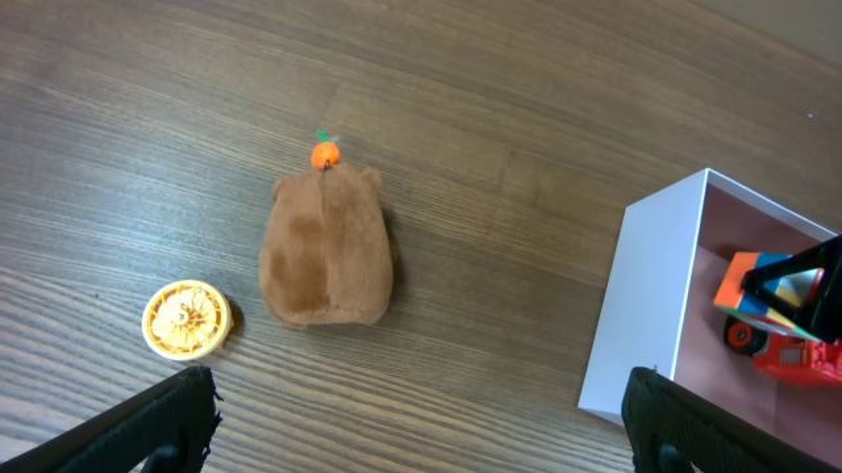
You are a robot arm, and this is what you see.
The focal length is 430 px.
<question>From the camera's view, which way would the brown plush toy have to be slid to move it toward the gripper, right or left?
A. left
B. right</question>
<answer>B.</answer>
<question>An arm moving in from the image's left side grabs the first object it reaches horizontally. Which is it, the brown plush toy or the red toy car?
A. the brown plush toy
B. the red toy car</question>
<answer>A.</answer>
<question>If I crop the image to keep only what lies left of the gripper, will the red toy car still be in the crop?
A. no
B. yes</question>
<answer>A.</answer>
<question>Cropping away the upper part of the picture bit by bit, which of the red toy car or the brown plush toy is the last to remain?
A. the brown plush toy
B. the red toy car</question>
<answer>B.</answer>
